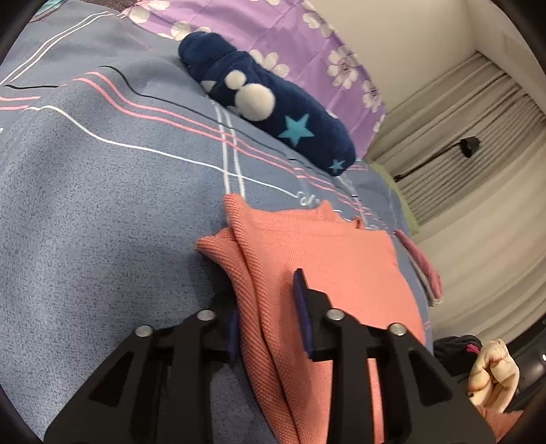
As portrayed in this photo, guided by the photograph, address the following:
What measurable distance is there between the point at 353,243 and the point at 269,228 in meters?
0.14

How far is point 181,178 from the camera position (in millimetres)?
120

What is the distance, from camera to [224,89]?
0.26 metres

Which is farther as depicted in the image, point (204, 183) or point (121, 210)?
point (204, 183)

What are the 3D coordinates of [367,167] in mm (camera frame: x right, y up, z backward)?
(469, 264, -912)

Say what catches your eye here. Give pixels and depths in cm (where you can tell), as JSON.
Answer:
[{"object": "orange-pink knit garment", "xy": [327, 259], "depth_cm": 17.5}, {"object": "purple flowered pillow", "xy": [307, 44], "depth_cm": 65.7}, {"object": "blue-grey striped bedspread", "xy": [85, 204]}]

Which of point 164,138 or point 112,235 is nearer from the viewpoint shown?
point 112,235

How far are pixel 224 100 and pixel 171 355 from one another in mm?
315

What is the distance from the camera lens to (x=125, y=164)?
9.4cm

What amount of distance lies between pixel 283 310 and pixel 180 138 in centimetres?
13.5

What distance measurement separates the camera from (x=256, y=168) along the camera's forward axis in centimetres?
18.7

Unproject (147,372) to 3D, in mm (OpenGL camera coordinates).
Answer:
(-40, -49, -46)

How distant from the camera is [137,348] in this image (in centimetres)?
5.2

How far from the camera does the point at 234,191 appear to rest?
5.90 inches

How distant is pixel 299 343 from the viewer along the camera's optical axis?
0.10 meters

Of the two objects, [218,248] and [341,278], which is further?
[341,278]

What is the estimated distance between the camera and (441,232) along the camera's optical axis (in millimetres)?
1019

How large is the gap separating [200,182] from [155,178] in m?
0.03
